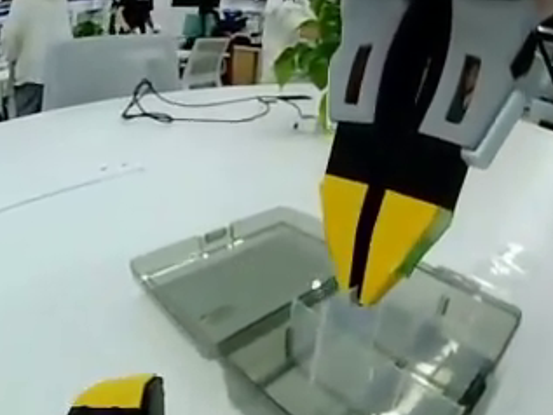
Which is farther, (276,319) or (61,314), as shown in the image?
(61,314)

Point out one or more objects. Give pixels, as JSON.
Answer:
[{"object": "clear divider", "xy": [332, 323]}]

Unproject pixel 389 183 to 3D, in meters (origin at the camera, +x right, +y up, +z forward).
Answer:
(0.039, 0.008, 0.124)

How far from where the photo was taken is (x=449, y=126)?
0.112m

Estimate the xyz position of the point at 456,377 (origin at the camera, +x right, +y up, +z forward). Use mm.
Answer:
(115, -115, 205)

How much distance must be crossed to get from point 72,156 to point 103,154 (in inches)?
2.39

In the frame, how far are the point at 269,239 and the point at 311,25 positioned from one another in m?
0.540

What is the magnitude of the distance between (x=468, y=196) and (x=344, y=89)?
0.448 metres

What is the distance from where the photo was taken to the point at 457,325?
0.764ft

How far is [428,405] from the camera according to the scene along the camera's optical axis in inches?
5.58

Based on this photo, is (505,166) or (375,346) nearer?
(375,346)

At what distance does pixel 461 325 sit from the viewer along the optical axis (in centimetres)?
23.0

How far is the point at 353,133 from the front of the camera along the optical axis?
0.137 m

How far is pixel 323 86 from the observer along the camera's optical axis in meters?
0.659

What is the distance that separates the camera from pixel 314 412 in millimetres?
189

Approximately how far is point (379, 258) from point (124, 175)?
0.444 metres

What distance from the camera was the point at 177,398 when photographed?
19.4 centimetres

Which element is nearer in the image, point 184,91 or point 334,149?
point 334,149
